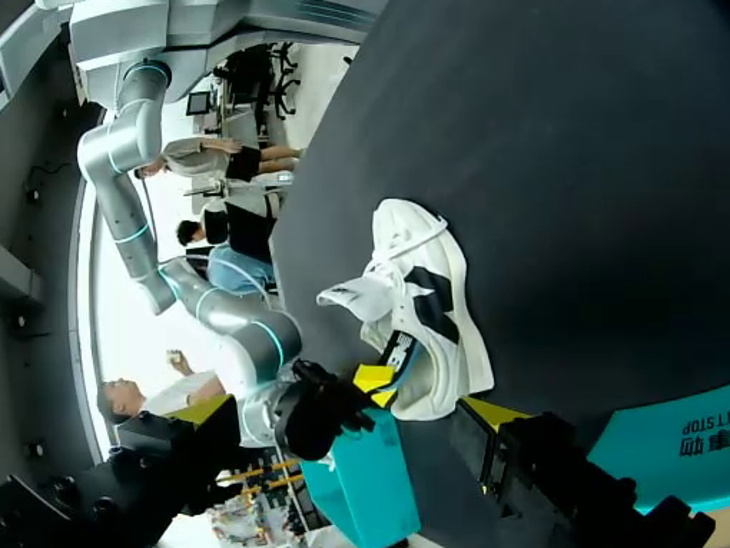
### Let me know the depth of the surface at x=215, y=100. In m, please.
3.66 meters

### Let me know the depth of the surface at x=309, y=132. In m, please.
2.77 meters

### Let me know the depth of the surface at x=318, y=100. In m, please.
2.53 meters

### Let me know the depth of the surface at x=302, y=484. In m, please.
2.55 meters

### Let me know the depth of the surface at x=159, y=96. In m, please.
0.47 meters

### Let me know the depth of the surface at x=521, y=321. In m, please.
0.29 meters

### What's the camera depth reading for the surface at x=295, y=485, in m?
2.49 meters

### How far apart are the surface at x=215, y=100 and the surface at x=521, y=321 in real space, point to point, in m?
4.96 meters

